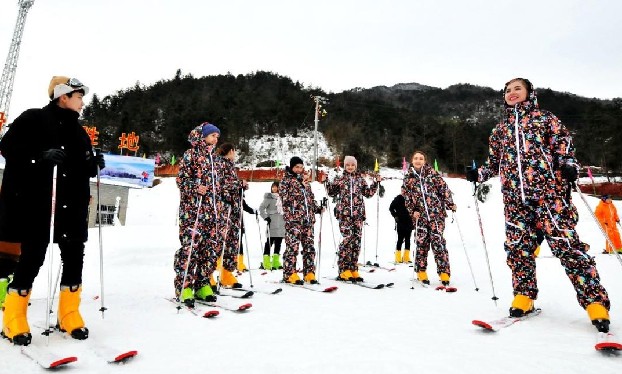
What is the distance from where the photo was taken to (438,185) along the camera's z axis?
5575mm

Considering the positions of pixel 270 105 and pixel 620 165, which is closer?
pixel 620 165

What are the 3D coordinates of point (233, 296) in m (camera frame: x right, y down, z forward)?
(-0.91, 1.28, 4.29)

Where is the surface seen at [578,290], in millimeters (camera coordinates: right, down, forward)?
(2022, 786, 2691)

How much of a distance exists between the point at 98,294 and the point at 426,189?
4675 mm

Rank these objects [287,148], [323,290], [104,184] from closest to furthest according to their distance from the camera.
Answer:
[323,290] < [104,184] < [287,148]

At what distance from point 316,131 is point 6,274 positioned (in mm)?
23992

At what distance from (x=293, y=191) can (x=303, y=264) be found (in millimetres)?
1129

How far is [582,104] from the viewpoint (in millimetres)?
71453

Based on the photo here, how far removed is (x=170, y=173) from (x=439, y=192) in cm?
3404

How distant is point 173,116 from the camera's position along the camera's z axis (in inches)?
2131

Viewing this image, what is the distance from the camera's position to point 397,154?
1776 inches

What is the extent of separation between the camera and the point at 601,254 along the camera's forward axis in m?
8.92

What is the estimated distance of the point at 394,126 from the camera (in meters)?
55.6

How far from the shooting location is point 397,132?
54053 millimetres

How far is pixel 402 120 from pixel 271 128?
20499 mm

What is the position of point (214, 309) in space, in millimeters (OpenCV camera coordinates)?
(-950, 1204, 3606)

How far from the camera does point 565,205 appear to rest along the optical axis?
9.18 ft

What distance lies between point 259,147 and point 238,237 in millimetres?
48480

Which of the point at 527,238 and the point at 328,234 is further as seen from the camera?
the point at 328,234

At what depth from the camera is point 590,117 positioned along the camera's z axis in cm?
3798

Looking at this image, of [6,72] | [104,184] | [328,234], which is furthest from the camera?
[6,72]
